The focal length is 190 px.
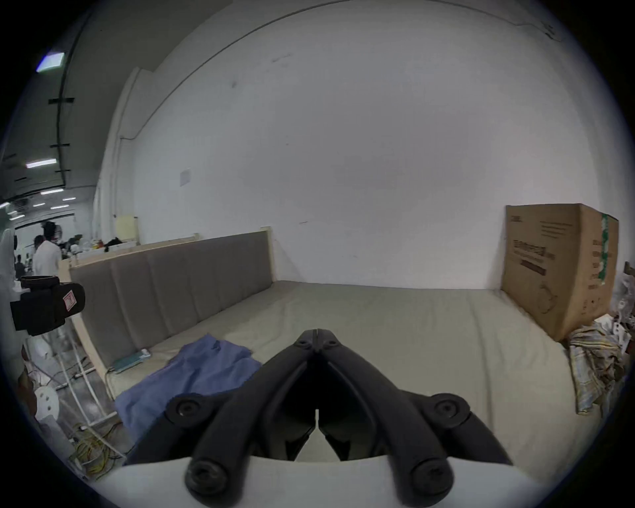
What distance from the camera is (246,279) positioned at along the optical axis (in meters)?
1.019

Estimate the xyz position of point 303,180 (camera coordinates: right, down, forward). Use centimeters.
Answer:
(-9.1, -46.8, 112.4)

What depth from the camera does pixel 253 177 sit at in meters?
1.257

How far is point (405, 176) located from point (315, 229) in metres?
0.617

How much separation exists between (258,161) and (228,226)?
1.911ft

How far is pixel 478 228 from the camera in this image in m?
0.786

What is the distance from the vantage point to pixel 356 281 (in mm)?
1119

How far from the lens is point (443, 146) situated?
0.771 m

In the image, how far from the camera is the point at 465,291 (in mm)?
824

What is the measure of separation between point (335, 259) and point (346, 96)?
1051 millimetres

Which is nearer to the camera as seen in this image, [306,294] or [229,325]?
[229,325]

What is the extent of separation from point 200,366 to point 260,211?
1075 millimetres

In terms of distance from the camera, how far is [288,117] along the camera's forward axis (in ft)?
3.507

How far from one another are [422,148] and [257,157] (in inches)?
42.98

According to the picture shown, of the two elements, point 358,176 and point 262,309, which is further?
point 358,176

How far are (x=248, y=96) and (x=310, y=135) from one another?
79.4 centimetres

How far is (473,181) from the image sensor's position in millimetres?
748

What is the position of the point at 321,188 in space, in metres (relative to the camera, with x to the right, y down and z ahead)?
(0.024, -0.396, 1.090)

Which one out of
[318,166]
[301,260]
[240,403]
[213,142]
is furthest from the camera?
[213,142]

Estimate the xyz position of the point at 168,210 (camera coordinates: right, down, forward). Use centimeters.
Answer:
(-186.2, -54.3, 182.9)

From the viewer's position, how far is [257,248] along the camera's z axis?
1115 millimetres

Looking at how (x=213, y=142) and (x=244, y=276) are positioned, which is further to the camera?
(x=213, y=142)

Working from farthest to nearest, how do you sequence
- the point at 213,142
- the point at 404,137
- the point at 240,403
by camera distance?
1. the point at 213,142
2. the point at 404,137
3. the point at 240,403
